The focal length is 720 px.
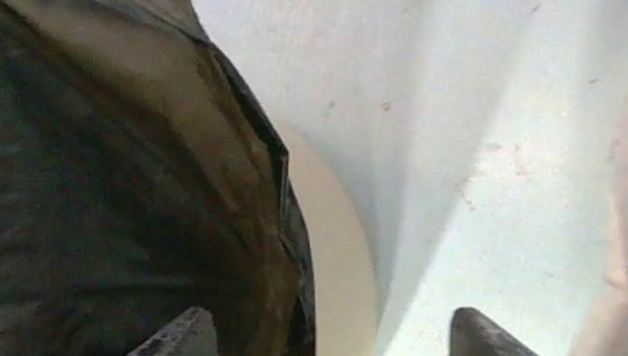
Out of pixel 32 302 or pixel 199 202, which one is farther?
pixel 199 202

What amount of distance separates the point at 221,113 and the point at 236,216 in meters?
0.022

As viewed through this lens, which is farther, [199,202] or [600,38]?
[600,38]

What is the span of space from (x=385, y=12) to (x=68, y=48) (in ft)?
0.759

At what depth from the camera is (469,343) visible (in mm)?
123

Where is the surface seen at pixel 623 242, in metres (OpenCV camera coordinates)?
(0.081, 0.017, 0.183)

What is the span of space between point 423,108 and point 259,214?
198 millimetres

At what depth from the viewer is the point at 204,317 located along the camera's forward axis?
13.6cm

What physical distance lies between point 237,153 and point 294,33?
22.2 cm

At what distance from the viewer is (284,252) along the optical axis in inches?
6.41

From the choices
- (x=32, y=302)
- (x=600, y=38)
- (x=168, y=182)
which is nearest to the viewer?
(x=32, y=302)

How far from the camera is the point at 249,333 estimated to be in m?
0.154

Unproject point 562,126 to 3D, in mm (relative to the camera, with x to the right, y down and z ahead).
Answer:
(110, -22, 316)

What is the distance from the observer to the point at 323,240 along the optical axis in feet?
1.173

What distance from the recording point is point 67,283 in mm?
128

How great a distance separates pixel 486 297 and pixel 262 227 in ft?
0.641

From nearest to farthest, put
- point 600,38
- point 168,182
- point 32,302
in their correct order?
point 32,302, point 168,182, point 600,38

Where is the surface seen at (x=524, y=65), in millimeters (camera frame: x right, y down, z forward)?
(95, -50, 324)

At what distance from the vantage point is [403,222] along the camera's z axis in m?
0.342

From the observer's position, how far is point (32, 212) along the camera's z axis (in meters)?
0.127

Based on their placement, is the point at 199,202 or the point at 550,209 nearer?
the point at 199,202

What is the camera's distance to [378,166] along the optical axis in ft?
1.142

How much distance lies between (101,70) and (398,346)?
0.238 meters
